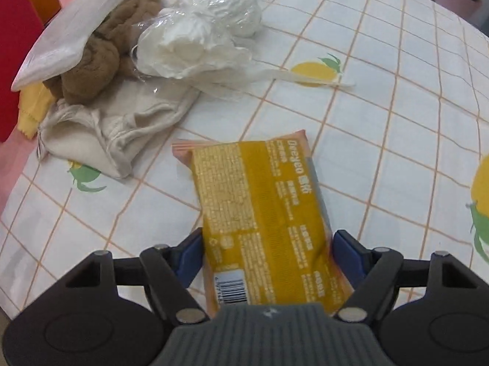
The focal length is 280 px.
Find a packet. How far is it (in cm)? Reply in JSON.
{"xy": [267, 234], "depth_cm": 12.7}
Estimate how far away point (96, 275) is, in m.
0.07
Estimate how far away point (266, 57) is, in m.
0.23
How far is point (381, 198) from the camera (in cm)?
18.0
